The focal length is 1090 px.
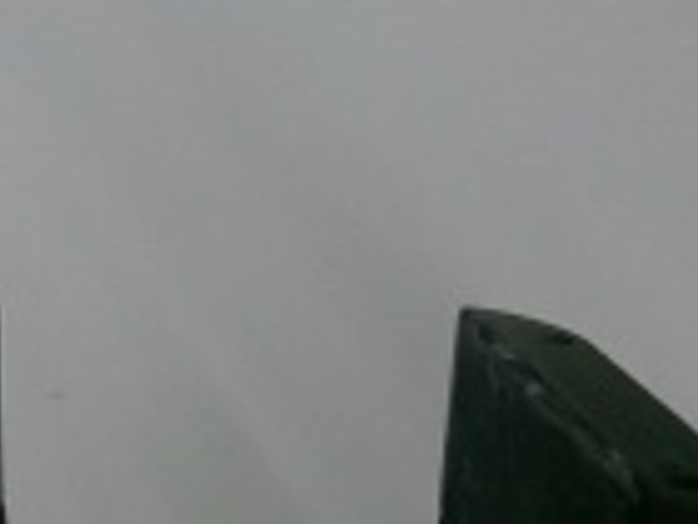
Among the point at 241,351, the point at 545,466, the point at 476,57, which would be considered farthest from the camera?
the point at 476,57

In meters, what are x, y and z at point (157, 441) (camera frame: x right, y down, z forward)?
(-0.036, 0.033, 0.198)

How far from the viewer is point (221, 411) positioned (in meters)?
0.202

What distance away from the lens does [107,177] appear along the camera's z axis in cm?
22.0

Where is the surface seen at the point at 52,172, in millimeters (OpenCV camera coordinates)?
(-61, -19, 218)

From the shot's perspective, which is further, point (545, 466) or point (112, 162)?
point (112, 162)

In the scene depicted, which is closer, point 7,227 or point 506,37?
point 7,227

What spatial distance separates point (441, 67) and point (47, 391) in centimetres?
10.9

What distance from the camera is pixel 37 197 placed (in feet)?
0.706

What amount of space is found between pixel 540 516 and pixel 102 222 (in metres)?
0.145

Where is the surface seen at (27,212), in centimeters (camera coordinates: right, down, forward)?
(-6.5, -1.0, 21.4)

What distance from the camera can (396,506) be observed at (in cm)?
20.0

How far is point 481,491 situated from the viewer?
9.9 centimetres

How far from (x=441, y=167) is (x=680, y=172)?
0.048m

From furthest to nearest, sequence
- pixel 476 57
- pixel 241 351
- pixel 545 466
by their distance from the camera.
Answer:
pixel 476 57
pixel 241 351
pixel 545 466

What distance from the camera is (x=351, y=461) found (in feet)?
0.662

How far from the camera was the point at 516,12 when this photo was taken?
25.1 centimetres

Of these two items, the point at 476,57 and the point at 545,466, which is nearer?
the point at 545,466

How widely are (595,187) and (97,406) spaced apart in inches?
4.35

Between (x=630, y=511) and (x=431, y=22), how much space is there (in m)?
0.185

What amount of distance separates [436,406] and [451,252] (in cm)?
3.3

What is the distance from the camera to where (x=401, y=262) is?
22.1 cm

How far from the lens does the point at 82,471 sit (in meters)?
0.193
